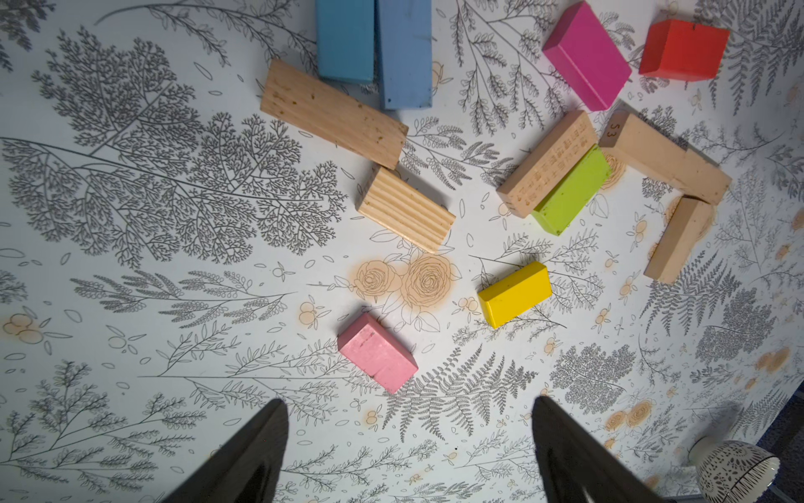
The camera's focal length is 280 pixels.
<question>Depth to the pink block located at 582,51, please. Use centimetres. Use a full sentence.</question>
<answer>From where the picture was taken, the pink block located at 582,51 is about 17.7 centimetres away.</answer>
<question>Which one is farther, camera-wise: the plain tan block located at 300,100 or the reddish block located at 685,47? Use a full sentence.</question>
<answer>Comparing how far the plain tan block located at 300,100 and the reddish block located at 685,47 are from the camera, the farther is the reddish block.</answer>
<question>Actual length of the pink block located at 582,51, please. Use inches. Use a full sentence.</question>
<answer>The object referred to as the pink block located at 582,51 is roughly 2.4 inches long.</answer>
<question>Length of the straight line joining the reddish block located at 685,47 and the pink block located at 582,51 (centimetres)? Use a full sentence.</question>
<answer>The actual distance between the reddish block located at 685,47 and the pink block located at 582,51 is close to 8.9 centimetres.</answer>
